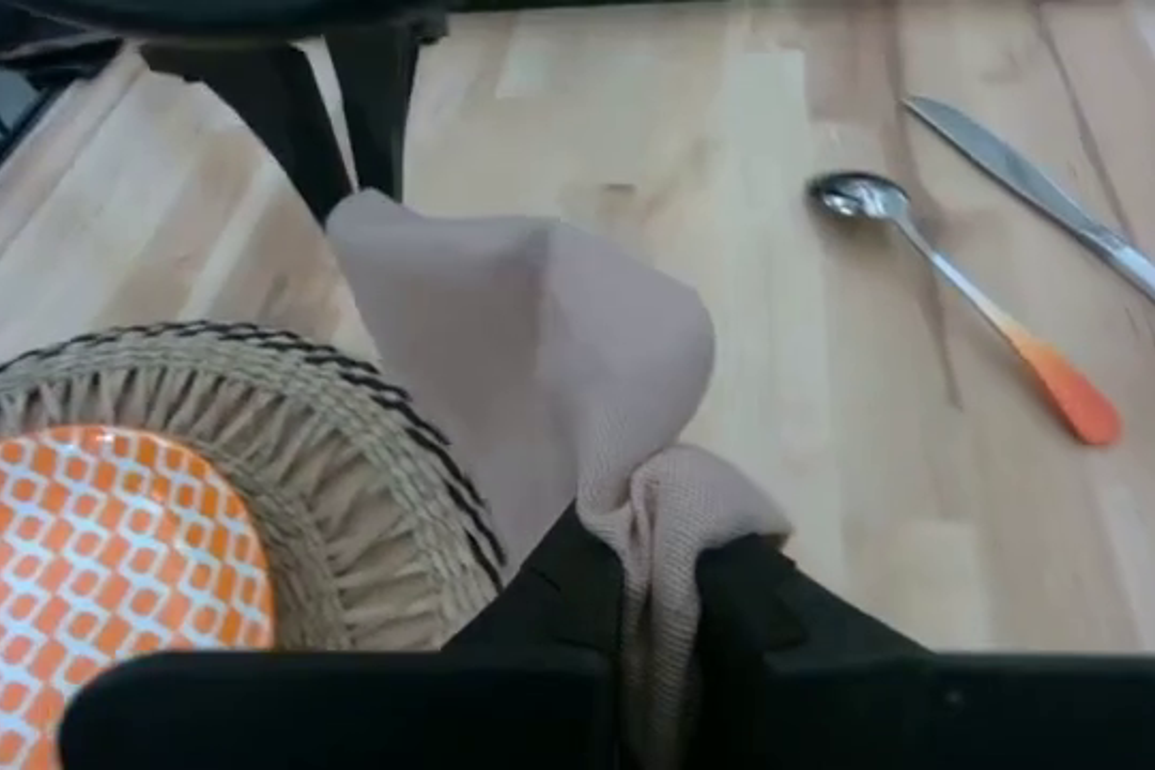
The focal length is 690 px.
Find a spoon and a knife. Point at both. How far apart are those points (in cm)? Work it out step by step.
Spoon: pixel (852, 193), depth ≈ 31.8 cm
Knife: pixel (984, 157), depth ≈ 33.1 cm
Difference in the image plane ≈ 7.4 cm
Depth difference = 33.1 − 31.8 = 1.3 cm
Straight-line distance = √(difference in the image plane² + depth difference²) = √(7.4² + 1.3²) = 7.5 cm
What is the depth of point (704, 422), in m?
0.273
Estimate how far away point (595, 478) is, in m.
0.098
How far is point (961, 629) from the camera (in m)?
0.220
